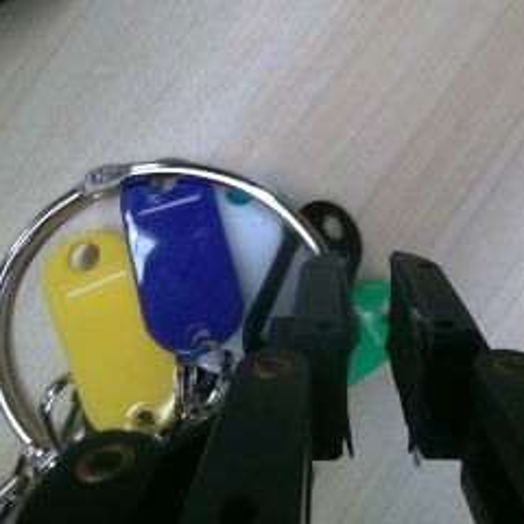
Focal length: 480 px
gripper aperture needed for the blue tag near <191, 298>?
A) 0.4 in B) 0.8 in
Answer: B) 0.8 in
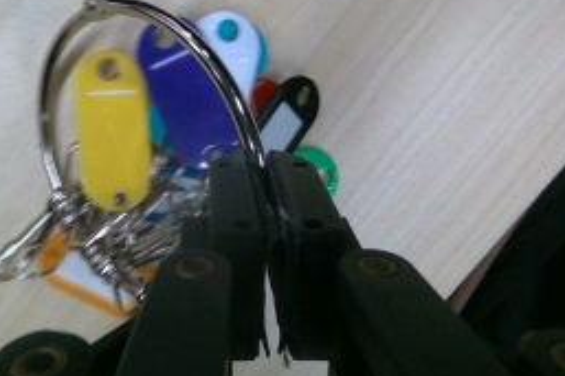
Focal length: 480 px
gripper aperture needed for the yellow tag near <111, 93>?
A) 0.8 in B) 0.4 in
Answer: A) 0.8 in
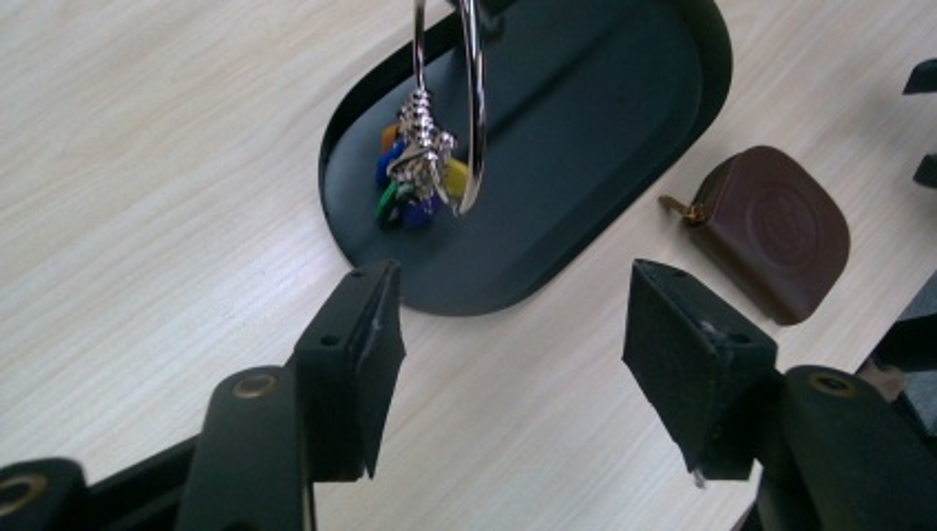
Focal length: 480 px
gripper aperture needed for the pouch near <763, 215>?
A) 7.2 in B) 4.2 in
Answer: B) 4.2 in
